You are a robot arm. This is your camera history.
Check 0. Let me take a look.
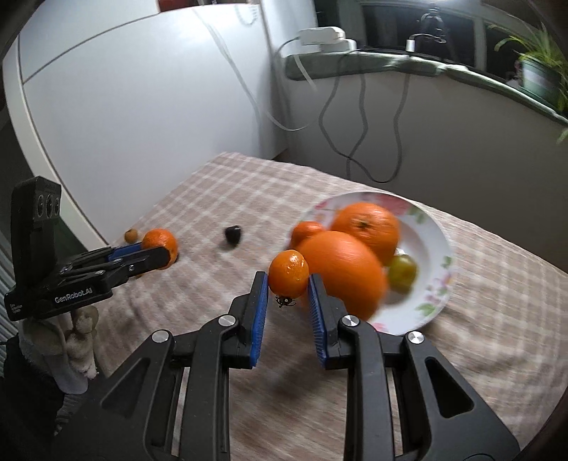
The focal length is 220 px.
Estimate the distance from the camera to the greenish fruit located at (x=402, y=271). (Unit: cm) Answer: 17.9 centimetres
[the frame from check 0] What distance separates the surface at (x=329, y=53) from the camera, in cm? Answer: 42.7 centimetres
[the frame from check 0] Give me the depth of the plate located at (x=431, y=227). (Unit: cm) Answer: 20.7 centimetres
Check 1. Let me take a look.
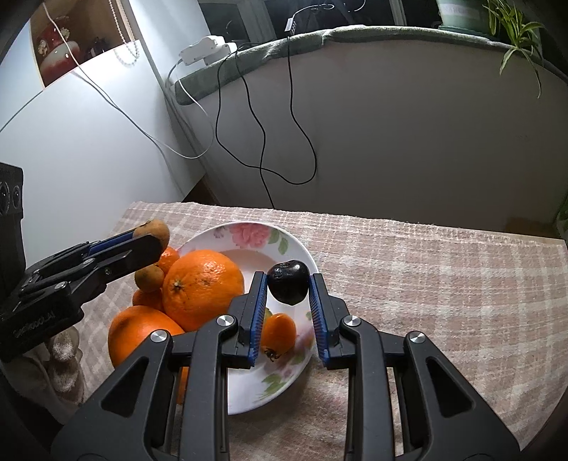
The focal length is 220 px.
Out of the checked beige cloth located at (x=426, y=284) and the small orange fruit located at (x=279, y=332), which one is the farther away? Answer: the checked beige cloth
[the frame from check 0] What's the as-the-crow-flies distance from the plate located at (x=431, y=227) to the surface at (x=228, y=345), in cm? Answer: 23.5 centimetres
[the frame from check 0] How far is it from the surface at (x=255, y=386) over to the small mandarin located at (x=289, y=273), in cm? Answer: 12.4 centimetres
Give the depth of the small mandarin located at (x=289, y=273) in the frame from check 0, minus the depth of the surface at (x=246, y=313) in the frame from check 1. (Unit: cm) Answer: 3.2 centimetres
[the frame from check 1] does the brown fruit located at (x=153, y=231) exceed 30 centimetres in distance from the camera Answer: no
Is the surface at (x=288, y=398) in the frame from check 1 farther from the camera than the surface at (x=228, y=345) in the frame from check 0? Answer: yes
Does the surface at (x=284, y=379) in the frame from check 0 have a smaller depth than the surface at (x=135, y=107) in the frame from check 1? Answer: yes
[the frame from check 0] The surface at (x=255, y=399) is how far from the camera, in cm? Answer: 14.2 centimetres
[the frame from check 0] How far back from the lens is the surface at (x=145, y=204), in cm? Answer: 40.6 centimetres
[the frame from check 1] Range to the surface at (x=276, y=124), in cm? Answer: 45.8 centimetres
